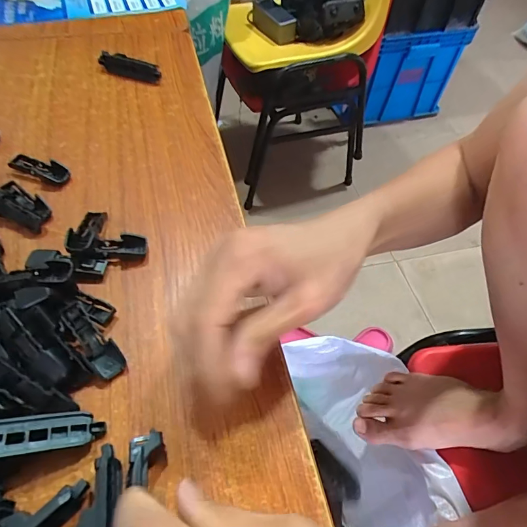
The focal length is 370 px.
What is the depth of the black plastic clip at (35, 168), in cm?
31.3
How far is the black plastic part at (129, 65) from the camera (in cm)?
40.6
